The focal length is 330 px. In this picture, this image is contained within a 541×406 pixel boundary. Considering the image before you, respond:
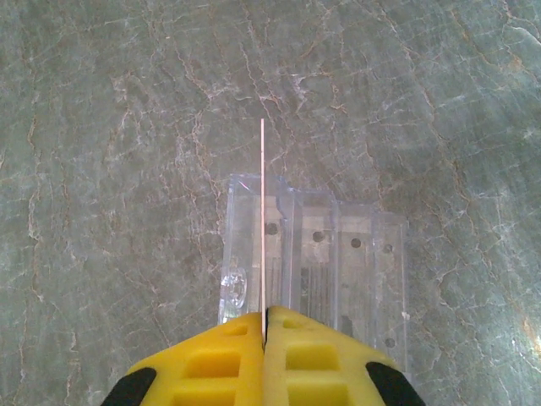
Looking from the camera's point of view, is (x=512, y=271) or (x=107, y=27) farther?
(x=107, y=27)

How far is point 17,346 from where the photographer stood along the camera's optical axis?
9.63 inches

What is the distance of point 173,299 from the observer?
239 millimetres

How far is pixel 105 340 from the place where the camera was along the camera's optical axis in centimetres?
23.8

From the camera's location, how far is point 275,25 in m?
0.29

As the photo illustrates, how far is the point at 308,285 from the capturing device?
0.23 m

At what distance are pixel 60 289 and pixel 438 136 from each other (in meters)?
0.31

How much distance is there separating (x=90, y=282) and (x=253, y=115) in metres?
0.18

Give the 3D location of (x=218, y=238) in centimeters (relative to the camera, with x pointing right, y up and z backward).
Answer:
(-3.5, -2.6, -24.6)

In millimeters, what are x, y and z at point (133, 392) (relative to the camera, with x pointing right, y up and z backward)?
(-22, -31, -55)

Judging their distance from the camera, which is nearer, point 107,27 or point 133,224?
point 133,224

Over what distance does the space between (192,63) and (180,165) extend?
9.3 cm

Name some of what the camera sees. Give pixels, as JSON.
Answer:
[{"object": "pale credit card", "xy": [262, 212]}]

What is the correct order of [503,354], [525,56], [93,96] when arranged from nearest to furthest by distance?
[503,354] < [525,56] < [93,96]

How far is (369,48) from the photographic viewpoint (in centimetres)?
26.9

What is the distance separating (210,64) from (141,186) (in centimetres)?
11.9

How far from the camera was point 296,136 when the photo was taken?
258 millimetres

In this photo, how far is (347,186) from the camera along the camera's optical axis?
0.800 feet
